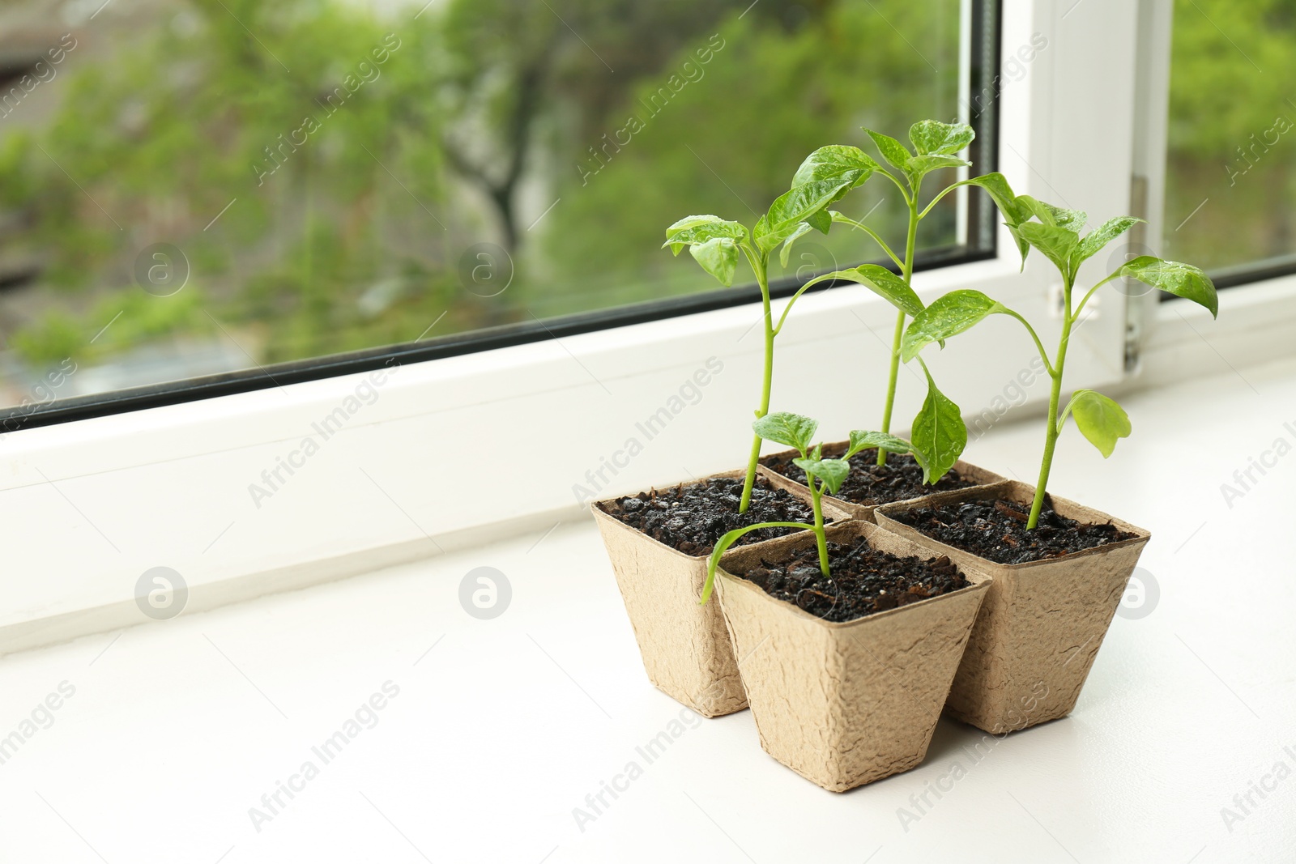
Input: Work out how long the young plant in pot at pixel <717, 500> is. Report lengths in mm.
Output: About 189 millimeters
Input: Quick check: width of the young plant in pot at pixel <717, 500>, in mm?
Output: About 93 millimeters
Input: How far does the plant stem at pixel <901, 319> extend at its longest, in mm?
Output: About 101 millimeters
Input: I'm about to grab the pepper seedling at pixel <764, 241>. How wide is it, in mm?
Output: About 87 millimeters
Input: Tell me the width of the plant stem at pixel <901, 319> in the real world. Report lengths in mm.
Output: About 3 millimeters
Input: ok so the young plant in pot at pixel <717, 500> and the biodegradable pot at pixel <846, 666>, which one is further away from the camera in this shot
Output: The young plant in pot
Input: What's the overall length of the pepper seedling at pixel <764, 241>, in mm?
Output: About 125 millimeters
